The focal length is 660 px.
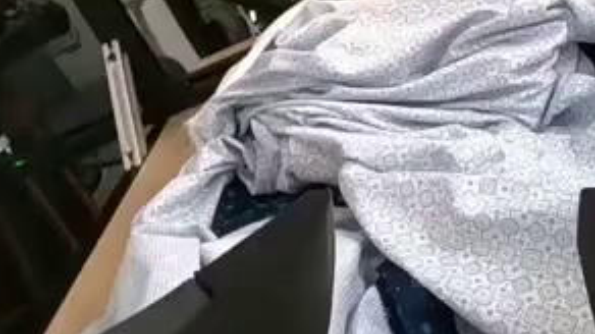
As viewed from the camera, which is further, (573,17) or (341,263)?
(573,17)

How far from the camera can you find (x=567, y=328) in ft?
0.802

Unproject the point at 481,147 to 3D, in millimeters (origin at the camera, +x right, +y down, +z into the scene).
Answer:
(91, -9, 316)

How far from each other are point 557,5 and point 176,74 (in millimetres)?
589

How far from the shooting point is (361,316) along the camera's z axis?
25.6cm

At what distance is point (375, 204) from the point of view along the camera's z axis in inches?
12.21

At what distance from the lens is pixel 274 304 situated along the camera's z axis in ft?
0.241

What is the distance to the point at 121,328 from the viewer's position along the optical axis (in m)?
0.068

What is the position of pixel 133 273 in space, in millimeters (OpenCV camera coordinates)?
(-66, 43, 292)

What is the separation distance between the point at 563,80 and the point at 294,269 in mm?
313

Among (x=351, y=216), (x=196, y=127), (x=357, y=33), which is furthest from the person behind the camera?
(x=196, y=127)

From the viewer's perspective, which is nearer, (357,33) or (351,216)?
(351,216)

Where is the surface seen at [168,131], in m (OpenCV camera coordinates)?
(-0.142, -0.042, 0.776)

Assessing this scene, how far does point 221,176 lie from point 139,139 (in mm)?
346

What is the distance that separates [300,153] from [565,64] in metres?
0.159

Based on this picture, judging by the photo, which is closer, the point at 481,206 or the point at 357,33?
the point at 481,206

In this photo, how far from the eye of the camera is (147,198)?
64.7 cm

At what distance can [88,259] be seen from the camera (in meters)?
0.588

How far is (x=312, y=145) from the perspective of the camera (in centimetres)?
37.2

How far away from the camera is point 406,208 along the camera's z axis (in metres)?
0.304

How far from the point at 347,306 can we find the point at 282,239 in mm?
180

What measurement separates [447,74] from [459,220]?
0.101 m

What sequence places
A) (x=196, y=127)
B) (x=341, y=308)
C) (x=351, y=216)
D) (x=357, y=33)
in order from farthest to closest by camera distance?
(x=196, y=127), (x=357, y=33), (x=351, y=216), (x=341, y=308)
